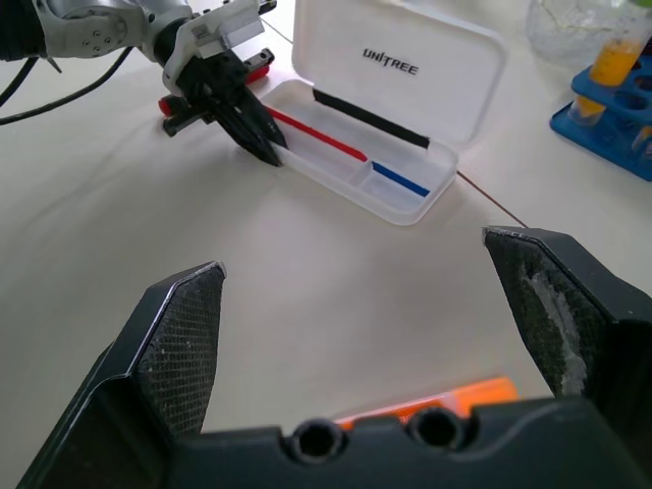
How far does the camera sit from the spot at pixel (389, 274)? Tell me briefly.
Depth: 29.4 centimeters.
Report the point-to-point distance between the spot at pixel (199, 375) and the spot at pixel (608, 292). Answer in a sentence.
The distance is about 7.6 centimeters.
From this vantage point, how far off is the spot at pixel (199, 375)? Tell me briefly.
Roughly 8.2 centimeters from the viewpoint.
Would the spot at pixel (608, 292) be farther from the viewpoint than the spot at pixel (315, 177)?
No.
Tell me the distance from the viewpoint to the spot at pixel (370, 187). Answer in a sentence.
I'd estimate 34.2 centimeters.
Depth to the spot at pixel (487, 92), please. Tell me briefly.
About 28.8 centimeters.
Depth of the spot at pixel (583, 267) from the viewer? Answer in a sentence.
I'd estimate 6.8 centimeters.
